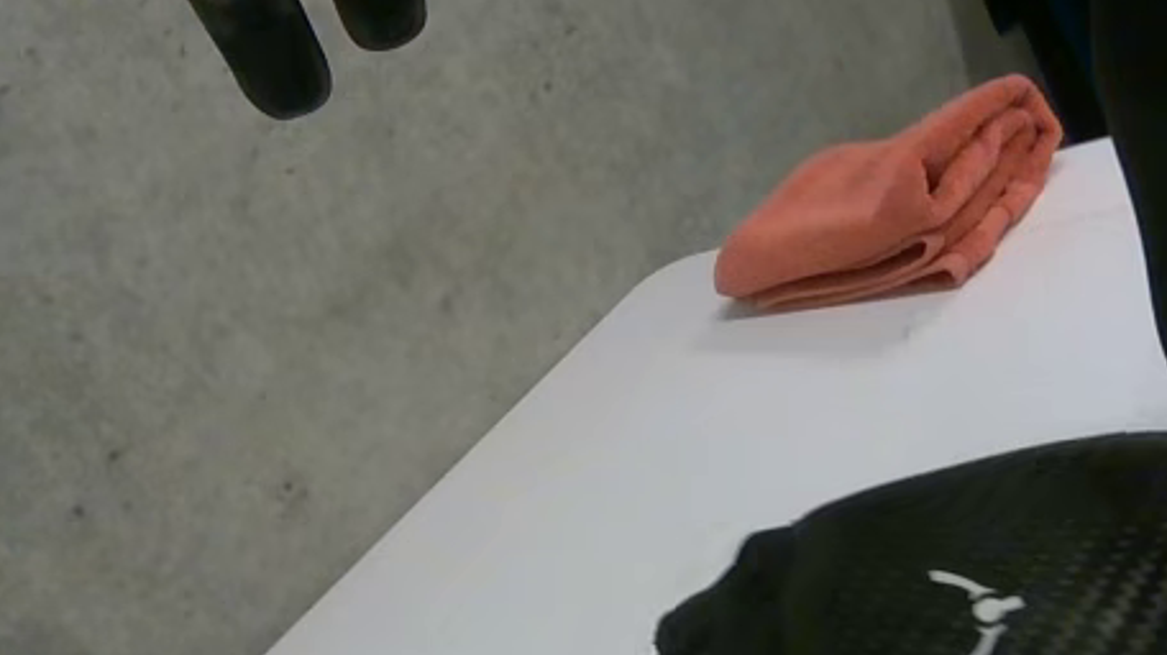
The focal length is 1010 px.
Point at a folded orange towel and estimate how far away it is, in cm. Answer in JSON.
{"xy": [894, 203], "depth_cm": 62.3}
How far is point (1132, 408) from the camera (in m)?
0.444
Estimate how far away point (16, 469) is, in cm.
59.6
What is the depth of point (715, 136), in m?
1.146
